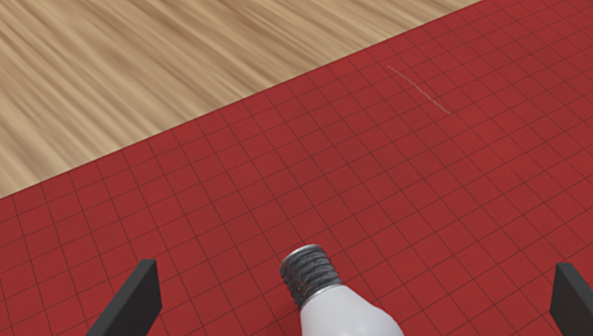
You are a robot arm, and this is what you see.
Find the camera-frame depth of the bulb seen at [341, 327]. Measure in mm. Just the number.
123
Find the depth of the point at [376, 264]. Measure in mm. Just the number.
159
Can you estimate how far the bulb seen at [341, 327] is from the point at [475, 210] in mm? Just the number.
68
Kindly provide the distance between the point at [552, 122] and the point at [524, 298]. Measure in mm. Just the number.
70
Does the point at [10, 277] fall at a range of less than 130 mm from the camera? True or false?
False
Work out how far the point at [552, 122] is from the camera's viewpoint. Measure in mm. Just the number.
188
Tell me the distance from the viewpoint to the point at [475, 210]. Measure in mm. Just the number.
168
